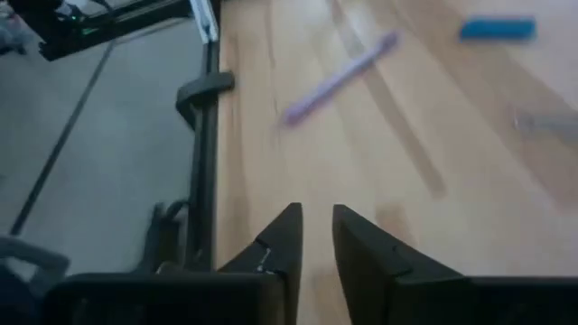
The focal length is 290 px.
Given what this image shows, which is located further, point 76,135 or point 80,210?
point 76,135

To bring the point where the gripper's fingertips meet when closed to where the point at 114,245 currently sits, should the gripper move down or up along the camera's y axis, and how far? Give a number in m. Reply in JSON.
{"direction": "down", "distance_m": 0.331}

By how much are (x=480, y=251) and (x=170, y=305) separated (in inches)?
6.02

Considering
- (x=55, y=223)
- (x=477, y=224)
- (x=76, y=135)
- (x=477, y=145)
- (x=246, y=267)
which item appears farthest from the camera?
(x=76, y=135)

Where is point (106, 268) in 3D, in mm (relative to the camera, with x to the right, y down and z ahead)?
(-761, 429, 1199)

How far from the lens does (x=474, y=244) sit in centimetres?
14.4

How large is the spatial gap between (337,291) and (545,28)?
0.830 ft

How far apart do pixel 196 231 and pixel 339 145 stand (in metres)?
0.111

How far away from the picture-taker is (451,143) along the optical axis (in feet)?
0.598

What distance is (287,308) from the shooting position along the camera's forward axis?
61mm

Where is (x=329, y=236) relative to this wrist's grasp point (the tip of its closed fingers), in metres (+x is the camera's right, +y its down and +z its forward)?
(0.012, 0.022, 0.056)

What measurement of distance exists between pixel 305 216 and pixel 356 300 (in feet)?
0.321

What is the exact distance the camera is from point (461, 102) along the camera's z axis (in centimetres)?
19.9

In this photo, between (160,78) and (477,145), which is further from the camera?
(160,78)

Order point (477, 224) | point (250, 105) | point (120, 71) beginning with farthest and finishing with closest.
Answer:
1. point (120, 71)
2. point (250, 105)
3. point (477, 224)

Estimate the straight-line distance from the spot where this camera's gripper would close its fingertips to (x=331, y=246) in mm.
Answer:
60

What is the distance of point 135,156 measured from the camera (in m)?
1.594

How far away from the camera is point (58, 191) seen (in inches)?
61.96

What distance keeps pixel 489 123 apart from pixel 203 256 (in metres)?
0.197

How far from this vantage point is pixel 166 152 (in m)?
1.550

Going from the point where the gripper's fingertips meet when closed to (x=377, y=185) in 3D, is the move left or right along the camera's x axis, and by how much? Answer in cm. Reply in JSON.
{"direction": "right", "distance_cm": 4.2}

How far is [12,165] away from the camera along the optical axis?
1.841 meters

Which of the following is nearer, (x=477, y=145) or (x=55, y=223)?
(x=477, y=145)

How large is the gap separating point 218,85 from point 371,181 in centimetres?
17.1

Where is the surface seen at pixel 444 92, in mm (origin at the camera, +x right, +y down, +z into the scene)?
(111, -52, 209)

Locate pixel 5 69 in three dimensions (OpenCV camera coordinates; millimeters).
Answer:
(-2836, -959, 2898)

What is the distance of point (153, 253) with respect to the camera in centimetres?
13.6
